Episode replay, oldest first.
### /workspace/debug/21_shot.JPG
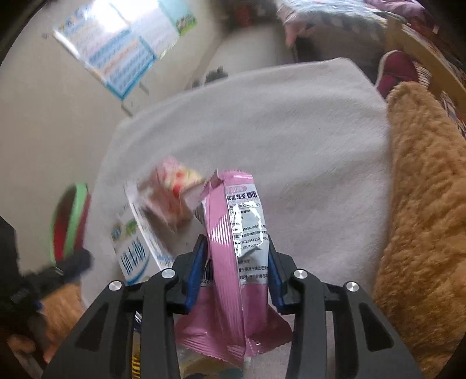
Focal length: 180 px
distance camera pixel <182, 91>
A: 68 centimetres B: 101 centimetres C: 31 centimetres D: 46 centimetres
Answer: B: 101 centimetres
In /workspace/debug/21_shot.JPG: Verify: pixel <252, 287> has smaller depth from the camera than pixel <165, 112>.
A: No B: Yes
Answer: B: Yes
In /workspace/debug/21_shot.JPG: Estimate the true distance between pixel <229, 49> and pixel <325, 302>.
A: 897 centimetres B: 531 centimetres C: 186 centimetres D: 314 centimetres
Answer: C: 186 centimetres
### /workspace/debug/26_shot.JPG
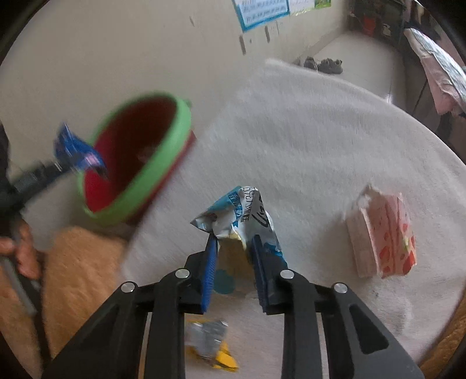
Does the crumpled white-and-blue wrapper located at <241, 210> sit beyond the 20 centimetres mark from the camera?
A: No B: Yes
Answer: A: No
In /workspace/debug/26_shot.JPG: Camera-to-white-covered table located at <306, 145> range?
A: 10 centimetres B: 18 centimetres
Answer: B: 18 centimetres
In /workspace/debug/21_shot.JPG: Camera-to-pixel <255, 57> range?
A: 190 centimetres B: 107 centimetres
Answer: B: 107 centimetres
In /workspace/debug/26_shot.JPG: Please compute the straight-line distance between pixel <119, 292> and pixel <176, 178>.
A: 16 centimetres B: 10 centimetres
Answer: A: 16 centimetres
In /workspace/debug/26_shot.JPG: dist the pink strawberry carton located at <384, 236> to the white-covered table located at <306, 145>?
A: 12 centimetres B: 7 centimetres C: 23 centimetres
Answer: A: 12 centimetres
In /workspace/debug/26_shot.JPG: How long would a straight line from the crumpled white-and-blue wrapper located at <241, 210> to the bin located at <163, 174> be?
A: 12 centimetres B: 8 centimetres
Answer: A: 12 centimetres
